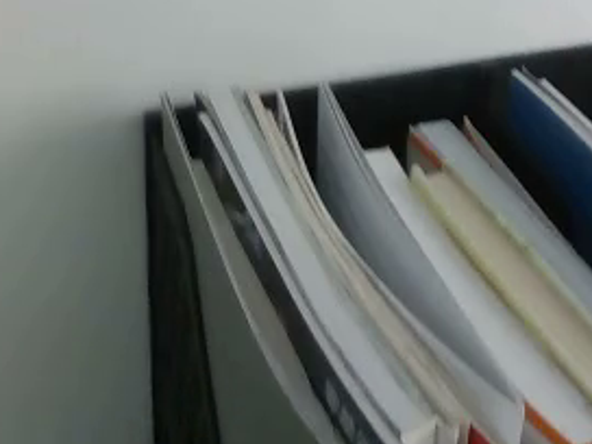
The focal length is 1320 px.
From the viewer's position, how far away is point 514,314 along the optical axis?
0.498 meters

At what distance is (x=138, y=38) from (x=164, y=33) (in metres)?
0.012

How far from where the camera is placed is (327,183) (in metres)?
0.559

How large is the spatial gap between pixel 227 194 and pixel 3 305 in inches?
7.34

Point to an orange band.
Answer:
[564, 442]

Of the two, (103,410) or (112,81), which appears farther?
(103,410)

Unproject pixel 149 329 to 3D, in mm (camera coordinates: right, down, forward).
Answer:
(-77, 57, 691)

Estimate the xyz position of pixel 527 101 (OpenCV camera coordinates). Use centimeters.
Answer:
(10.4, -5.5, 60.1)

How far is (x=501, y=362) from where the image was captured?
0.470 metres

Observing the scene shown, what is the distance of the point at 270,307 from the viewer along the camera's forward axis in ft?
1.555

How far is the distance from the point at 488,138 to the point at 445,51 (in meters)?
0.047

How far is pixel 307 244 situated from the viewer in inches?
18.87

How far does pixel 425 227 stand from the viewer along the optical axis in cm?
52.8

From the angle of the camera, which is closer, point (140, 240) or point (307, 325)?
point (307, 325)

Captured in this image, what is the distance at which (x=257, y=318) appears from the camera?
455mm

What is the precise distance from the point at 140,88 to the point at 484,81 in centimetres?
16.4

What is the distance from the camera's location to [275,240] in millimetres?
482
